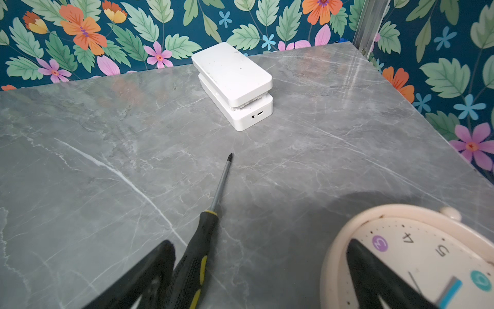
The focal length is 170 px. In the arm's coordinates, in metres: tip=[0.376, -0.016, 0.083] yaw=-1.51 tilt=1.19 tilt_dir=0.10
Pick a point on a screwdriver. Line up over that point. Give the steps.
Screwdriver: pixel (182, 293)
Spot straight below the gripper: (264, 270)
Gap right in the image ≈ -0.056 m
Gap up in the image ≈ -0.016 m
Image right, in the arm's axes = (cos(yaw), sin(yaw)) = (cos(-1.51), sin(-1.51)) = (0.061, -0.998)
Image up, in the arm's axes = (-sin(yaw), cos(yaw)) = (0.998, 0.061)
Move = gap right * image right + gap up * image up = -0.056 * (0.061, -0.998) + (-0.016) * (0.998, 0.061) = (-0.019, 0.055) m
Target = tip + move = (0.376, -0.016) + (-0.019, 0.055) = (0.357, 0.039) m
Length of the move = sqrt((-0.019)^2 + 0.055^2) = 0.058 m
Already lined up (within 0.02 m)? 0.058 >= 0.02, so no
